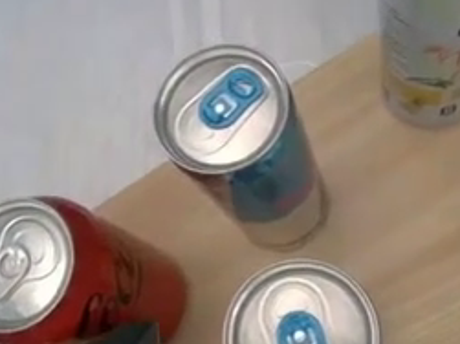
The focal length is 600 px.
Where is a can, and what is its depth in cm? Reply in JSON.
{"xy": [231, 134], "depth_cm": 21.4}
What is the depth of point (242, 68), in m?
0.219
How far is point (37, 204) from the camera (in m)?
0.238
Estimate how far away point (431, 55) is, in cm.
25.5
